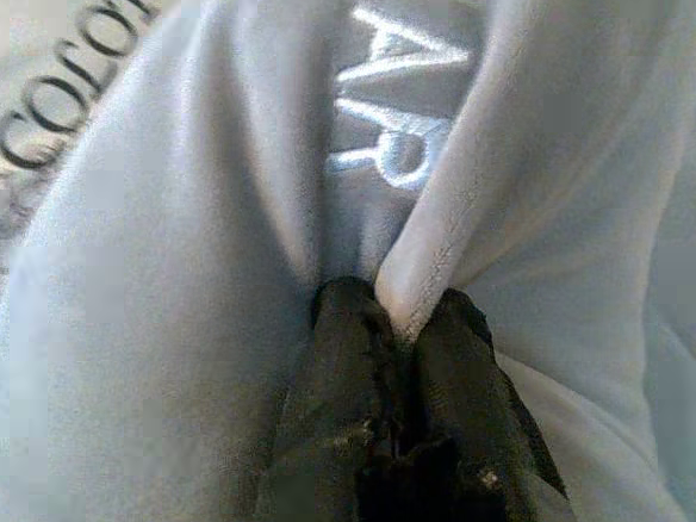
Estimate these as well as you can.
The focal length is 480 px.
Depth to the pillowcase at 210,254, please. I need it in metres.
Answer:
0.089
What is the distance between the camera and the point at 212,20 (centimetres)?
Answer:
10.0
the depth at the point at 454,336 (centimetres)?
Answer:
7.1
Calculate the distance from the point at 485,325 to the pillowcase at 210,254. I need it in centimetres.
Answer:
5.0
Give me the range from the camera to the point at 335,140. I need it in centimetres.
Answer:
9.7
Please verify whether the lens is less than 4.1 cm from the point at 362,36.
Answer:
no
